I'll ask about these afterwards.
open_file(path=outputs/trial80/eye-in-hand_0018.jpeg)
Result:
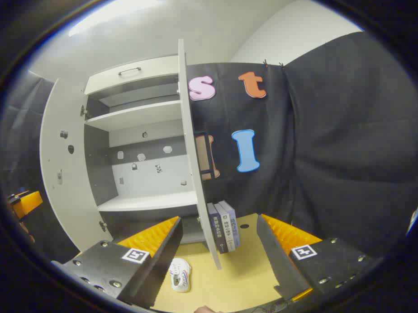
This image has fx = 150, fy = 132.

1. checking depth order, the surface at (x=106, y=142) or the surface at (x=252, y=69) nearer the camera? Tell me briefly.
It looks like the surface at (x=106, y=142) is nearer.
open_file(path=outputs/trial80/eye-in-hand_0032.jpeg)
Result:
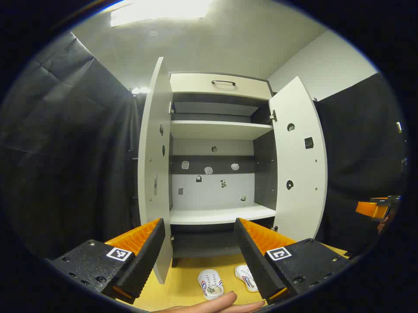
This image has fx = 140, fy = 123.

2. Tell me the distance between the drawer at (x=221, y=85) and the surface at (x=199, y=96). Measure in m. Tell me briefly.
roughly 0.130 m
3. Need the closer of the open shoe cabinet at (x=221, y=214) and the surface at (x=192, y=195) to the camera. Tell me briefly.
It's the open shoe cabinet at (x=221, y=214).
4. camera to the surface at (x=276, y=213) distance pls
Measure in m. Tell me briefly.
The camera is 0.504 m from the surface at (x=276, y=213).
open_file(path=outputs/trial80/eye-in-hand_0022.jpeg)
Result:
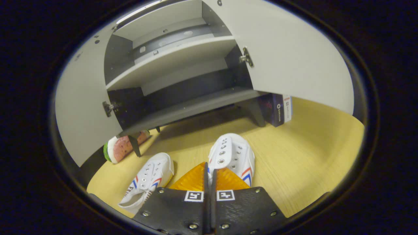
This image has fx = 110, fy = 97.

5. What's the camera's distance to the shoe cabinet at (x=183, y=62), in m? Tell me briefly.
0.320 m or so.
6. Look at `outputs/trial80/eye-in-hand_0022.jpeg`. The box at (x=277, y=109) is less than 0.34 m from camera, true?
Yes
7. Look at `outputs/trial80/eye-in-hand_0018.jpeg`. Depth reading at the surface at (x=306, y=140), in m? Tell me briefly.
It's about 0.847 m away.
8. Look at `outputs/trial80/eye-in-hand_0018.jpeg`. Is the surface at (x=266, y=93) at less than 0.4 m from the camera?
No
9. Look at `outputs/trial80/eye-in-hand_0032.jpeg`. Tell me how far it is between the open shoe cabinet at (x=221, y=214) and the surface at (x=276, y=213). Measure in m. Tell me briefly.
Straight line: 0.240 m.
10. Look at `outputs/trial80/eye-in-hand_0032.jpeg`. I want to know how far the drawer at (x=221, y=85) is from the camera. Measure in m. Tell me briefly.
The drawer at (x=221, y=85) sits about 0.593 m away.
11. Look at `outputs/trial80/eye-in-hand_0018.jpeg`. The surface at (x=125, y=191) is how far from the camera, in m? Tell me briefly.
Estimated at 0.760 m.
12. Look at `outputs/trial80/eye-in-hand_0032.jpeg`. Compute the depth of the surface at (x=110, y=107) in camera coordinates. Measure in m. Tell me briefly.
0.750 m or so.
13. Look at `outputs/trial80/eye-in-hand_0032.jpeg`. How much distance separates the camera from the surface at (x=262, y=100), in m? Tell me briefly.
0.612 m or so.
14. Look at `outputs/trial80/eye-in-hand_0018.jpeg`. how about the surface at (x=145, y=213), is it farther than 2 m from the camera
No
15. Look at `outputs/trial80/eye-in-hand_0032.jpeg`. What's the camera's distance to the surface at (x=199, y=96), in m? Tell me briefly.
Close to 0.609 m.
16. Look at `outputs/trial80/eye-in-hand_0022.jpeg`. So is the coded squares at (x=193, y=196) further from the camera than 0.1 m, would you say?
No
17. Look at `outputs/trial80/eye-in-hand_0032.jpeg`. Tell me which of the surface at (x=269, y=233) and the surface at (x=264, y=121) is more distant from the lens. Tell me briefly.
The surface at (x=264, y=121), by depth.
